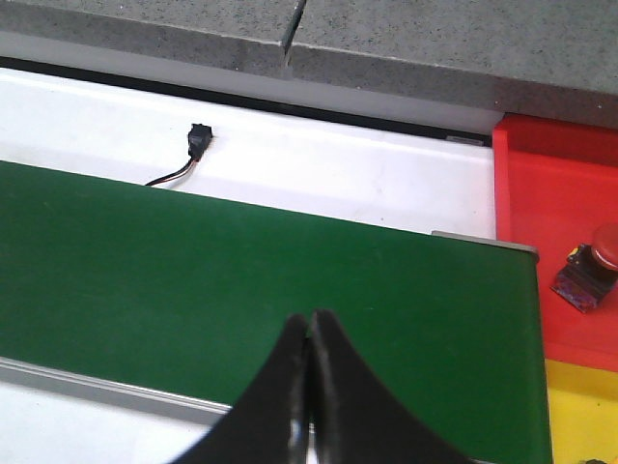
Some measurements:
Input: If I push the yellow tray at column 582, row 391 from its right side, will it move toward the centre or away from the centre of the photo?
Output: Toward the centre
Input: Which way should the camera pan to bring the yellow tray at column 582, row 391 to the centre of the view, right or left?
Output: Right
